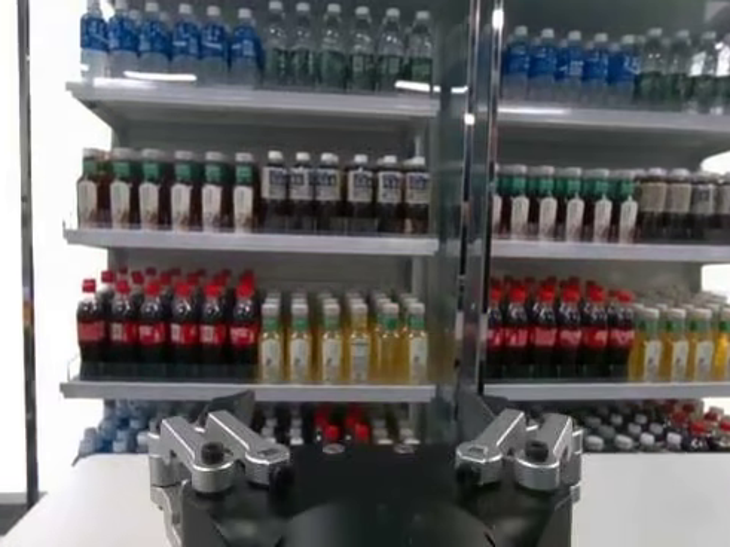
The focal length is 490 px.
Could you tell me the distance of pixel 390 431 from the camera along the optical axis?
4.378 ft

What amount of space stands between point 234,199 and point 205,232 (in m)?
0.105

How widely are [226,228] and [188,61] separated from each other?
1.356 ft

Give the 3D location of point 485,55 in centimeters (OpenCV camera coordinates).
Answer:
(25.0, -45.6, 105.4)

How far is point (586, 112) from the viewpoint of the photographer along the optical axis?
4.168ft

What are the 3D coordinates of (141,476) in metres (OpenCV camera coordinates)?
(-0.267, 0.242, 0.561)

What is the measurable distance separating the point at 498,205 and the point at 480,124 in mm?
248

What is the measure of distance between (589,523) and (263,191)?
0.929m

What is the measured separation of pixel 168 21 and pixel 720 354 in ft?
5.374

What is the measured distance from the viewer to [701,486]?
0.627 m

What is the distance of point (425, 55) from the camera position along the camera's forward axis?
1.243 m

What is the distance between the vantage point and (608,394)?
50.15 inches

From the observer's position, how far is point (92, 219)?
1.119 m

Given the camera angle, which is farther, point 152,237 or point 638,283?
point 638,283

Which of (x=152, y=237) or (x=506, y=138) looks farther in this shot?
(x=506, y=138)

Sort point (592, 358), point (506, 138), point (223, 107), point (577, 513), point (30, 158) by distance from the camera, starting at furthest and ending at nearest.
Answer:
point (506, 138) > point (592, 358) > point (223, 107) > point (30, 158) > point (577, 513)

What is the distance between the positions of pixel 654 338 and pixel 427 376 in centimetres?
60.4

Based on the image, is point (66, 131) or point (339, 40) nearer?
point (339, 40)

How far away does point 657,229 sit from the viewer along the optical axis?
1.346 meters

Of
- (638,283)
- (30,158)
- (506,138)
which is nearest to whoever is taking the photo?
(30,158)

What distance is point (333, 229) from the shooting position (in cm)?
122.0

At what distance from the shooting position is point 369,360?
1198 millimetres

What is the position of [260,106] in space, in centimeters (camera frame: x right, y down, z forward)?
(-24.8, -39.5, 114.9)
